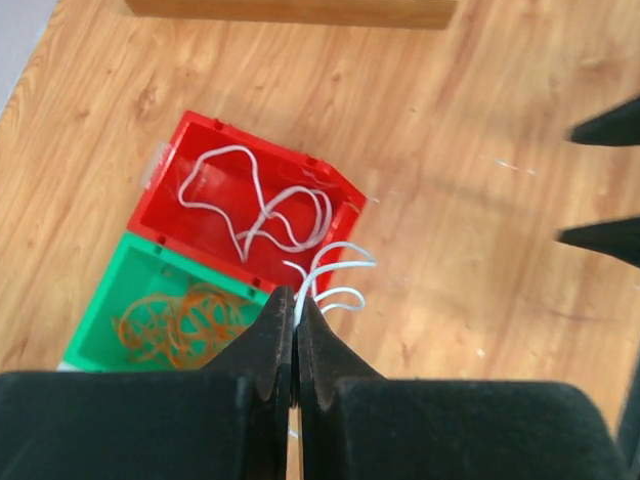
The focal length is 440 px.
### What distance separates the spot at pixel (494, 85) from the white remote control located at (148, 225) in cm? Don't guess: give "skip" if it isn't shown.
skip

### What's the camera's distance to the spot at pixel (391, 390) in cm?
3.4

### Distance between the red bin located at (249, 139) and the spot at pixel (240, 234) please
In cm, please. Don't guess: give "skip" if it isn't shown.
10.1

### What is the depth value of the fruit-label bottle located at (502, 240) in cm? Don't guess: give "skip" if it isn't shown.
skip

